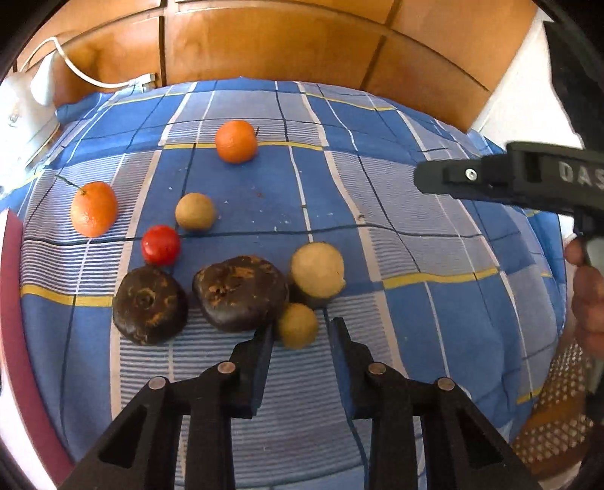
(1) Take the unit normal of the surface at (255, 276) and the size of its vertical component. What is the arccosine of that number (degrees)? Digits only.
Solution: 18
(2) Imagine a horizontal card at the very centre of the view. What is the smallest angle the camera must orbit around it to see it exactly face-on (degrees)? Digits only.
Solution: 34
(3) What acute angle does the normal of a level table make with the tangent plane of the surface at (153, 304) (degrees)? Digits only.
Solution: 79
